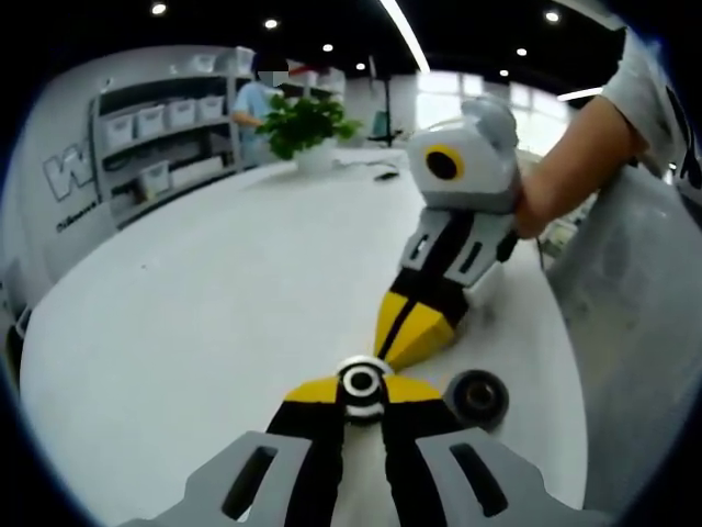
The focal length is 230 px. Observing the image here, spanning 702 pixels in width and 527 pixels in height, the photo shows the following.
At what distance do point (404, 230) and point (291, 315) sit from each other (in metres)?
0.212

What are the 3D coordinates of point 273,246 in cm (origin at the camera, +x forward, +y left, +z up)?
(30.5, 11.3, 3.2)

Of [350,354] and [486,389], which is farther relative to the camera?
[350,354]

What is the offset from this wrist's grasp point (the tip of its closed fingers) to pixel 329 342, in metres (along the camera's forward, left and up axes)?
(0.053, 0.023, 0.004)

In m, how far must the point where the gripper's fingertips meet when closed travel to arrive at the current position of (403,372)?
0.042

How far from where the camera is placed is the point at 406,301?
0.527 feet

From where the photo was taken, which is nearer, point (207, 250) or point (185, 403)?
point (185, 403)

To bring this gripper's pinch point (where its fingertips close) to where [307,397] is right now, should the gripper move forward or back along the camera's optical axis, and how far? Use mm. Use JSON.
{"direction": "back", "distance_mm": 29}

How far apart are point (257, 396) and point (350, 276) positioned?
0.488 feet

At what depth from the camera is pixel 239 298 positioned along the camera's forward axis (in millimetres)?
214

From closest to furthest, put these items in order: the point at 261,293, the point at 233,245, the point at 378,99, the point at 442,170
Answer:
the point at 442,170
the point at 261,293
the point at 233,245
the point at 378,99

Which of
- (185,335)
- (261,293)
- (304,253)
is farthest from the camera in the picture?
(304,253)

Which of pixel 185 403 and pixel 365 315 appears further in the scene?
pixel 365 315

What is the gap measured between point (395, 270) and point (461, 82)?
5037mm

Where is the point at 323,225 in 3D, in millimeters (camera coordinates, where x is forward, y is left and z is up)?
(358, 52, 69)

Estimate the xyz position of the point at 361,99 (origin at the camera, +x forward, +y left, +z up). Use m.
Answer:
(3.719, -0.107, 3.369)

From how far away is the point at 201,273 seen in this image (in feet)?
0.839

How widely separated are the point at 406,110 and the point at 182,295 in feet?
16.108

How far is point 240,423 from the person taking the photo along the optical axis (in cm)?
11.0

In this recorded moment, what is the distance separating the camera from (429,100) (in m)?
3.515

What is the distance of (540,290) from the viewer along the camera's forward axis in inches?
7.97

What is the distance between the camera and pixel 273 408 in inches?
4.77

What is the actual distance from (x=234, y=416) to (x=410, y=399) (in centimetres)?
11.2

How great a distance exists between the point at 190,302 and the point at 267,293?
9.5 cm

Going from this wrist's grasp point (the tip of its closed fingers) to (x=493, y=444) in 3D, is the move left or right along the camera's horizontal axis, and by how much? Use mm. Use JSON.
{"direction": "right", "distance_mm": 40}

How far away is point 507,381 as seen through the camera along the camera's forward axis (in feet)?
0.410

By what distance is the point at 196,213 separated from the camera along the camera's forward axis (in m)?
0.504
